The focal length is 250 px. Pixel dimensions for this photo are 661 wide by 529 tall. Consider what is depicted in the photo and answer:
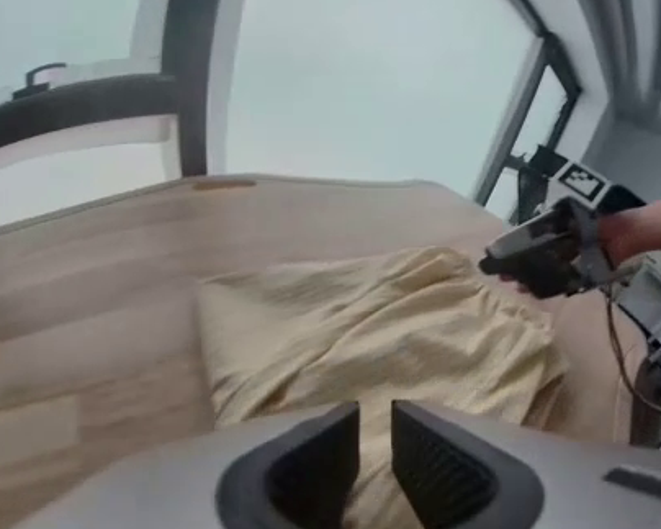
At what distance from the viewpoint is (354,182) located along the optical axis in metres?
0.585

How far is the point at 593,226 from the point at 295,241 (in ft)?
1.211

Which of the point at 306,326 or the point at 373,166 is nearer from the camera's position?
the point at 306,326

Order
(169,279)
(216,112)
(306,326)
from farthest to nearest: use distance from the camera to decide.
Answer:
(216,112), (169,279), (306,326)

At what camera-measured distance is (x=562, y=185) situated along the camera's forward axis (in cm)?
21.2

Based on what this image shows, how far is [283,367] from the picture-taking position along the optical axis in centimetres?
16.1

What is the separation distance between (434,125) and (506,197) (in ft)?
3.413

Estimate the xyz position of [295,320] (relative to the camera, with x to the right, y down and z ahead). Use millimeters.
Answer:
(-31, 47, 209)

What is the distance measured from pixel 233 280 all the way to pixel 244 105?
2.268 feet

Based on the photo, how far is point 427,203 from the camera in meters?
0.568

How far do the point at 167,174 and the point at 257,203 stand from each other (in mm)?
473

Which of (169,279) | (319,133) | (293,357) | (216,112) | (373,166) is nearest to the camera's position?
(293,357)

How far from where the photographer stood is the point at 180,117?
0.556 meters

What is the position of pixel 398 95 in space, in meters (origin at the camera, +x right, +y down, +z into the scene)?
(0.250, -0.688, 0.870)

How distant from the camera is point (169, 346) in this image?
17.4cm

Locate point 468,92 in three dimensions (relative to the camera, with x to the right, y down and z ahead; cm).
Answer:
(65.7, -89.0, 98.9)

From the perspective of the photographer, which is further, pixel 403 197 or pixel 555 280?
pixel 403 197

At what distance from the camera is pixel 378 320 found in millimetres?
205

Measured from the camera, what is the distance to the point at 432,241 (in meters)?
0.403

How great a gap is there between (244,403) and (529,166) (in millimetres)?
1696

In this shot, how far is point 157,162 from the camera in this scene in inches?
25.39

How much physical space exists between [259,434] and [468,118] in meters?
1.524

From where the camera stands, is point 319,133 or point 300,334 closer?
point 300,334
